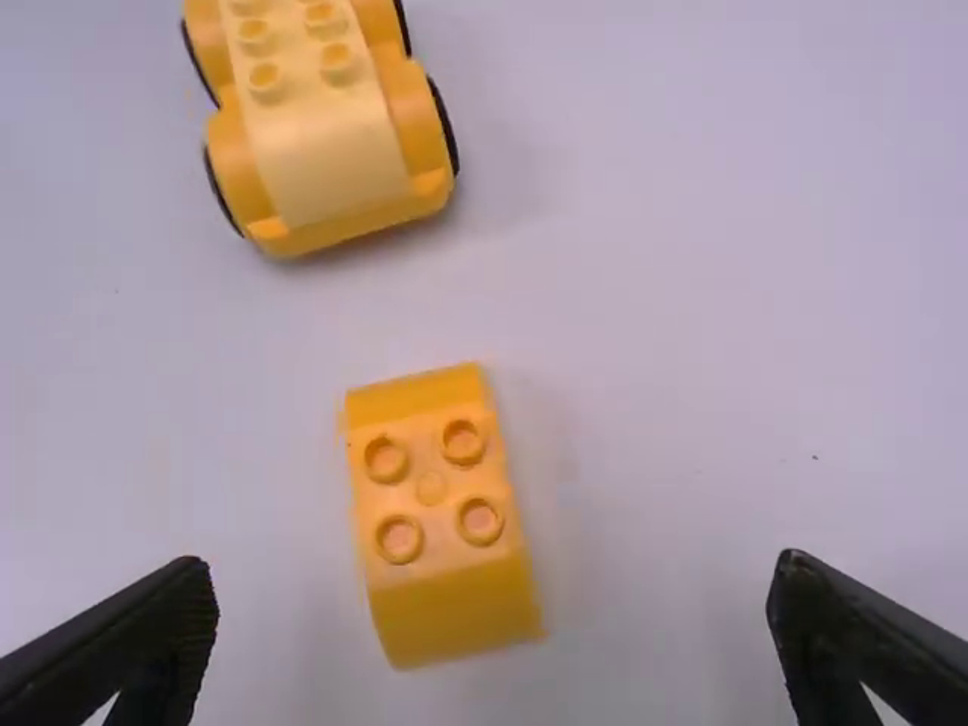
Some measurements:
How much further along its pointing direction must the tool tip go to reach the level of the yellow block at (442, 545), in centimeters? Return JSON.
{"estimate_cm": 1.7}
